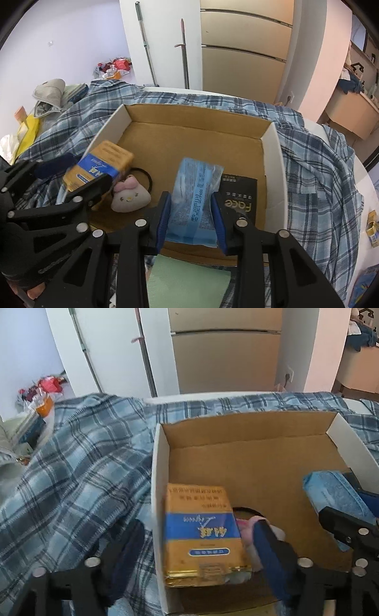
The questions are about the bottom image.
Out of the orange-and-blue tissue pack at <204, 537> and point <235, 439>, which is closer in? -> orange-and-blue tissue pack at <204, 537>
Hey, which is nearer the camera, point <344, 390> or point <331, 591>? -> point <331, 591>
Find the distance between point <68, 358> and the camera. (in inches) -> 47.3
So how far away from us is point <213, 582> in this picture, in inches? -> 3.6
What's the z-distance of point <325, 345> from the camera, in inches? -> 31.5
